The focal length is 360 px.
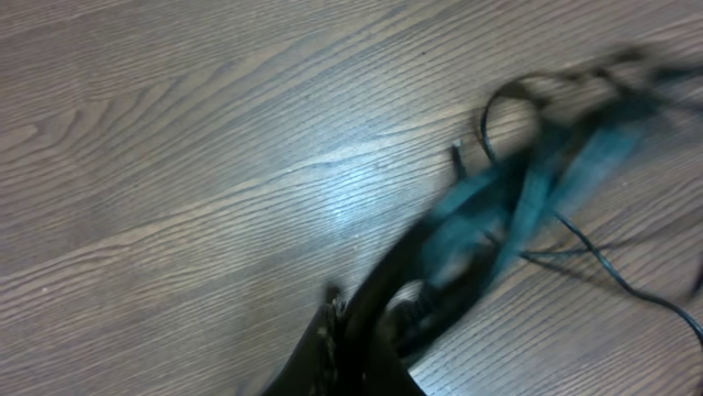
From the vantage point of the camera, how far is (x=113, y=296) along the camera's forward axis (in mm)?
312

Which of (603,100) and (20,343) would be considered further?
(603,100)

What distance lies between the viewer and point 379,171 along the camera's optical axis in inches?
13.71

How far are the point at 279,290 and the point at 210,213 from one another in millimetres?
95

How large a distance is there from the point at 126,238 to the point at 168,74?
15.9cm

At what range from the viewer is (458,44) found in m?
0.373

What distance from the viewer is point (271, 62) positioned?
1.157ft

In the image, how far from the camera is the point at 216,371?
312 millimetres

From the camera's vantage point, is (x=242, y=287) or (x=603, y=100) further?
(x=603, y=100)

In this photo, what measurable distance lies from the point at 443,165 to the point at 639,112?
0.231 metres

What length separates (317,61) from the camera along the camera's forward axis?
35.7cm

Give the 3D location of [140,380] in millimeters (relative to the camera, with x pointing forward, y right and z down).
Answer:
(306, -184, 156)

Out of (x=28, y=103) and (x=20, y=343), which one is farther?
(x=28, y=103)

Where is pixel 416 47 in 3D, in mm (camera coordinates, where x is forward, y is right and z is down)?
(369, 66, -156)

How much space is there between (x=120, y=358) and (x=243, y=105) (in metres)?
0.250

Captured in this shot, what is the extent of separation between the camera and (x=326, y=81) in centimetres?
35.5

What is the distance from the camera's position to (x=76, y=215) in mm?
318

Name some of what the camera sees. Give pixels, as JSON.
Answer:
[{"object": "cables", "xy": [482, 130]}]
